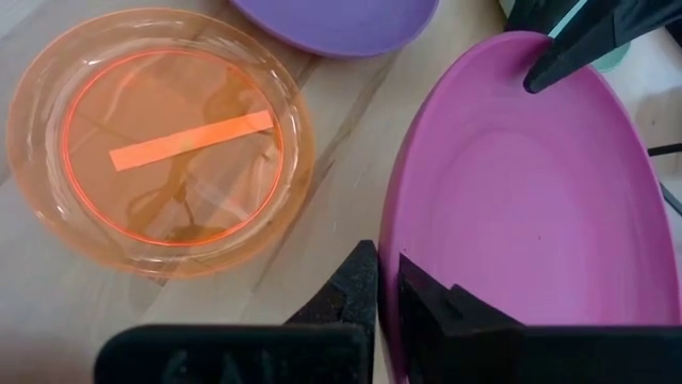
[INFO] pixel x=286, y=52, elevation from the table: 0.0 cm
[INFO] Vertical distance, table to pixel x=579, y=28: 14.6 cm
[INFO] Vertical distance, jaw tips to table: 12.6 cm
